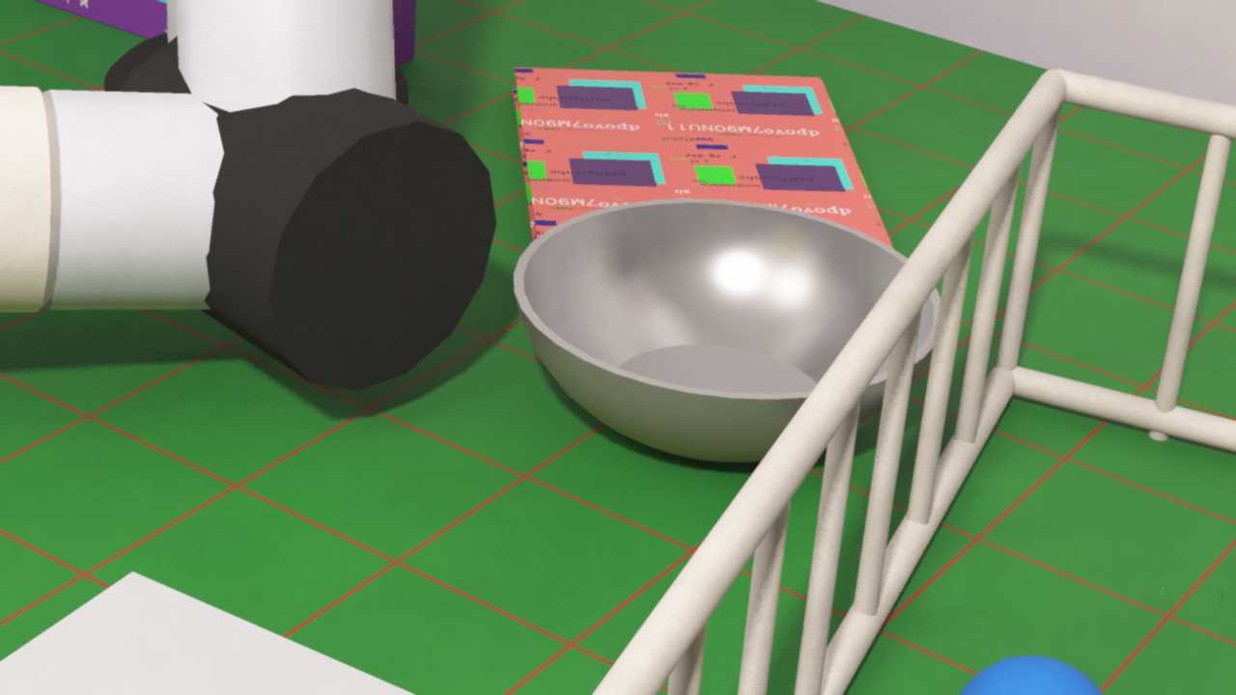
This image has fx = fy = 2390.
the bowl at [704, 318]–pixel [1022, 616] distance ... 163 mm
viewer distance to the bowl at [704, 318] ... 757 mm
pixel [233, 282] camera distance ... 654 mm
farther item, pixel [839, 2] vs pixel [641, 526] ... pixel [839, 2]
